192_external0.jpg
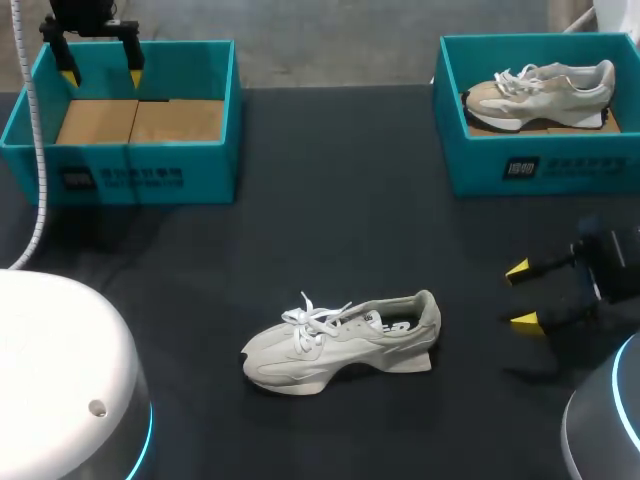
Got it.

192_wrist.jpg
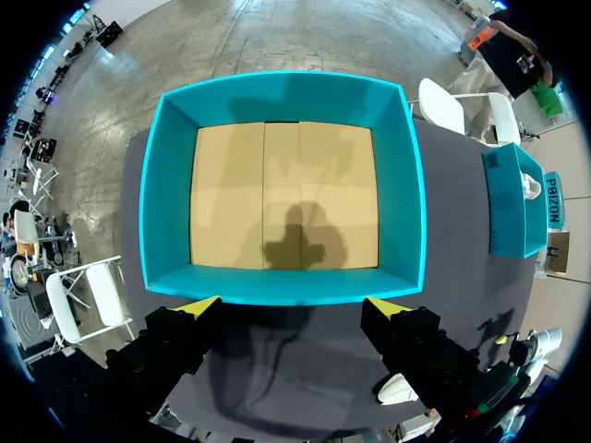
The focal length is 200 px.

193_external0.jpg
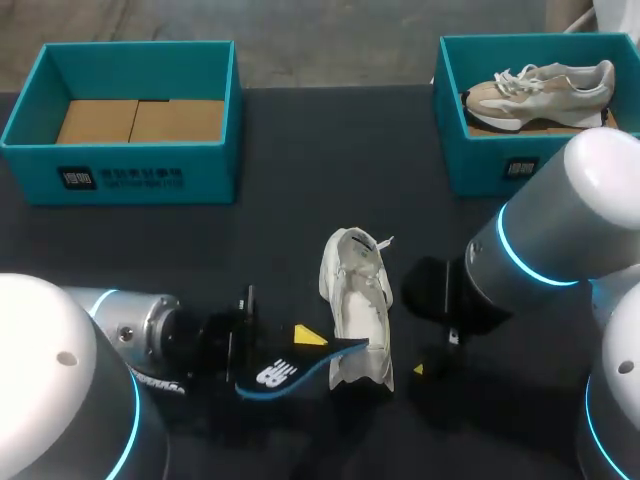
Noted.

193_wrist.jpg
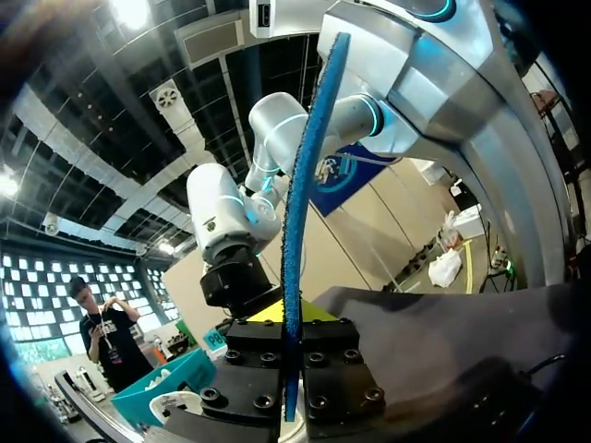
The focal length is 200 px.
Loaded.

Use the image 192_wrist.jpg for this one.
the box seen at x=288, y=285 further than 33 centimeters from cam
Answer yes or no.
no
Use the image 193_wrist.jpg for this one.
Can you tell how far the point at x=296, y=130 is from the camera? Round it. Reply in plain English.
I'd say 36 centimeters.
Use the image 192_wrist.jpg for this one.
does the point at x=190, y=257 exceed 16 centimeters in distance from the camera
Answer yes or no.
yes
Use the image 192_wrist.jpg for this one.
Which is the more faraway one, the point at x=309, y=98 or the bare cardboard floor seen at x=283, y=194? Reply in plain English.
the bare cardboard floor seen at x=283, y=194
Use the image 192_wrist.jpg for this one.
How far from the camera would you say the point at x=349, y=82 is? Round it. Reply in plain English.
21 centimeters or so.
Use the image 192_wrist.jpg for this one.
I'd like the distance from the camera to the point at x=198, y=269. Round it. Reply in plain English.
It's about 31 centimeters away.
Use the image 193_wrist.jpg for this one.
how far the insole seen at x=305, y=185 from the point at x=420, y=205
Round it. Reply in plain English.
My estimate is 279 centimeters.
